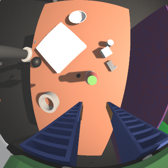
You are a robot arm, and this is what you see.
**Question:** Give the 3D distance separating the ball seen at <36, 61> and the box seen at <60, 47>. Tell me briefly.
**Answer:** The distance is about 13.6cm.

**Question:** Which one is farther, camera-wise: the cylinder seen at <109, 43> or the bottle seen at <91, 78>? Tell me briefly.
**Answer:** I think the cylinder.

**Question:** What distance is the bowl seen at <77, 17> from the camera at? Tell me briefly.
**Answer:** Around 31.4cm.

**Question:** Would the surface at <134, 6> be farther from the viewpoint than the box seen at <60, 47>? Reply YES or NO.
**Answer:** YES

